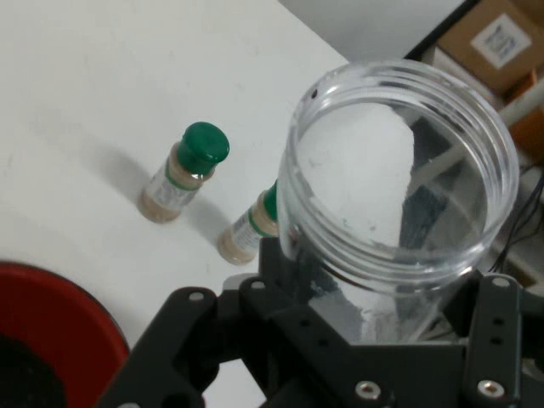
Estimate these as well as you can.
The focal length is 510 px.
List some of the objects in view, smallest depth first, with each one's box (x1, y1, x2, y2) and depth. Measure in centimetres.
1. red bowl: [0, 263, 128, 408]; 32.0 cm
2. spice bottle with green cap: [139, 122, 230, 223]; 38.1 cm
3. spice bottle with green cap: [218, 183, 278, 265]; 44.7 cm
4. brown cardboard box: [439, 0, 544, 94]; 116.7 cm

